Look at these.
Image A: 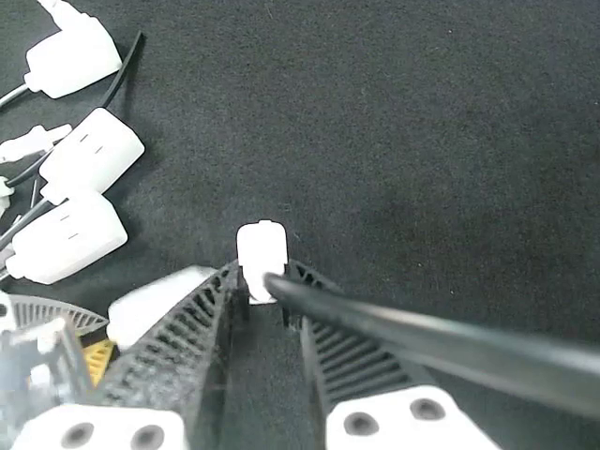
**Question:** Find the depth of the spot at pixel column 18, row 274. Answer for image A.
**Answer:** ~21.3 centimeters.

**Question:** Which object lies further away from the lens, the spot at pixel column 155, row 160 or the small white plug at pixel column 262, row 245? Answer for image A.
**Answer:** The spot at pixel column 155, row 160.

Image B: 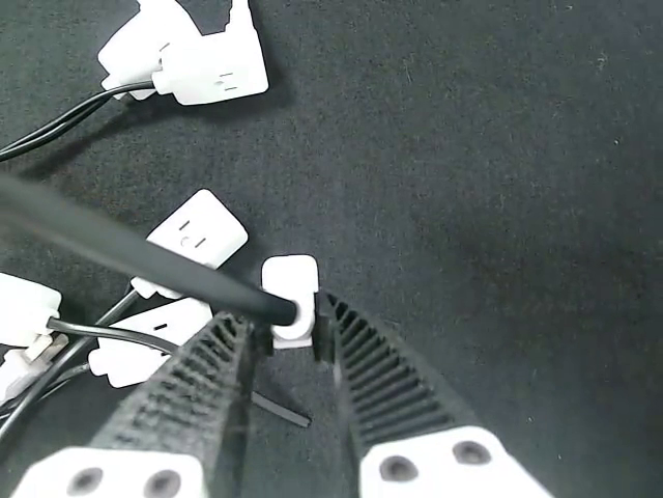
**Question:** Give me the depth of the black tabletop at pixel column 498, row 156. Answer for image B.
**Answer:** ~23.7 centimeters.

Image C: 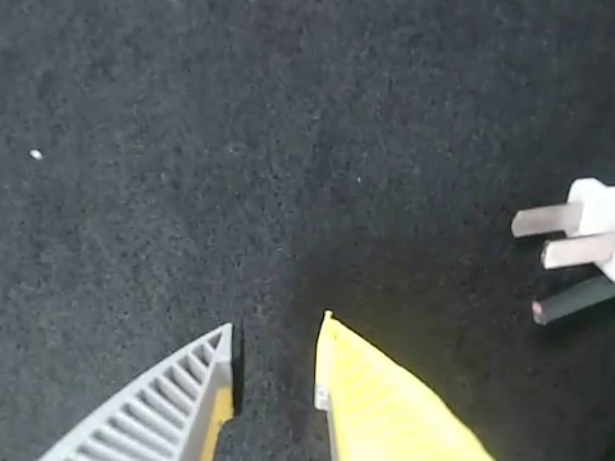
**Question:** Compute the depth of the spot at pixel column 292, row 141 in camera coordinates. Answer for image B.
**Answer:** ~24.6 centimeters.

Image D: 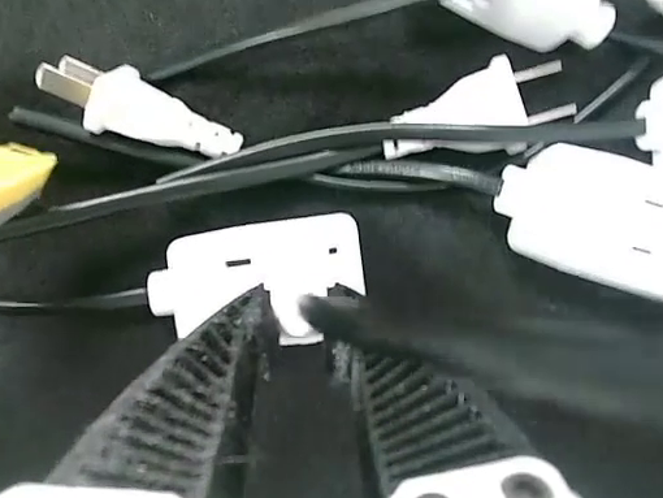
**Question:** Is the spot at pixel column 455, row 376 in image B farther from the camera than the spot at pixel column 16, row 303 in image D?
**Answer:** Yes.

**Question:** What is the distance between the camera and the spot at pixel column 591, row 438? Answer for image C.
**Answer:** ~14.2 centimeters.

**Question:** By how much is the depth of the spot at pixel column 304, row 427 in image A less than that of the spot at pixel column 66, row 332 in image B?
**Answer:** 4.3 centimeters.

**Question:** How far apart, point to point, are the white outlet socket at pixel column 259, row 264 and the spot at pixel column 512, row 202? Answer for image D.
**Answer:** ~6.6 centimeters.

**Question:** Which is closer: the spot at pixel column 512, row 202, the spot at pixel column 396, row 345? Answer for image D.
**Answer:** The spot at pixel column 396, row 345.

